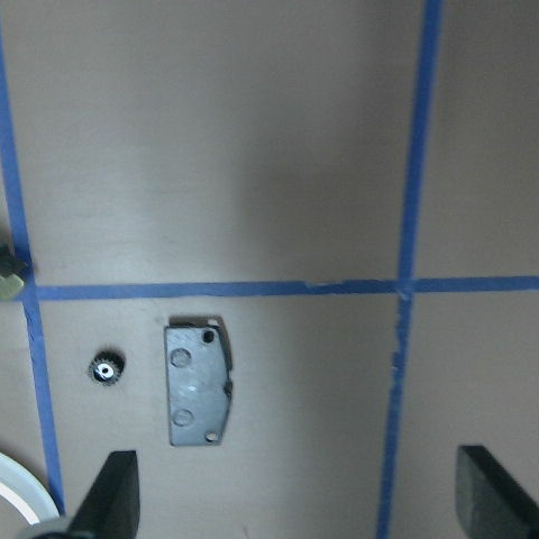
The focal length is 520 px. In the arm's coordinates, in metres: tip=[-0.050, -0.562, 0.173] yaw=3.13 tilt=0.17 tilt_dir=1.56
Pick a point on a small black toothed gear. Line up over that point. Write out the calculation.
Small black toothed gear: pixel (107, 365)
Spot straight below the gripper: (272, 284)
Offset right in the picture ≈ -0.108 m
Offset up in the picture ≈ -0.053 m
Picture right, in the arm's axes = (cos(yaw), sin(yaw)) = (cos(3.13), sin(3.13)) = (-1.000, 0.012)
Picture up, in the arm's axes = (-sin(yaw), cos(yaw)) = (-0.012, -1.000)
Move = offset right × picture right + offset up × picture up = -0.108 × (-1.000, 0.012) + (-0.053) × (-0.012, -1.000) = (0.109, 0.052) m
Target = tip + move = (-0.050, -0.562) + (0.109, 0.052) = (0.059, -0.510) m
Distance to move = √(0.109² + 0.052²) = 0.121 m
Lined up before moving (within 0.02 m)? 0.121 ≥ 0.02, so no
